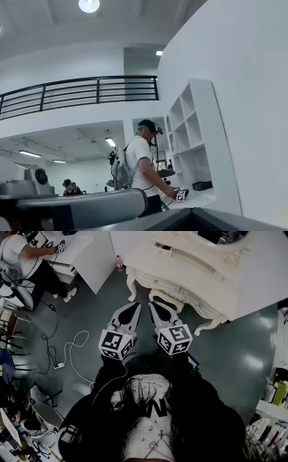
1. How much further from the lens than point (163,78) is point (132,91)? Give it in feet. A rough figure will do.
2 ft
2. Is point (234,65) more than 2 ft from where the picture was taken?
yes
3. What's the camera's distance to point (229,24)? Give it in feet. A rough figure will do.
3 ft
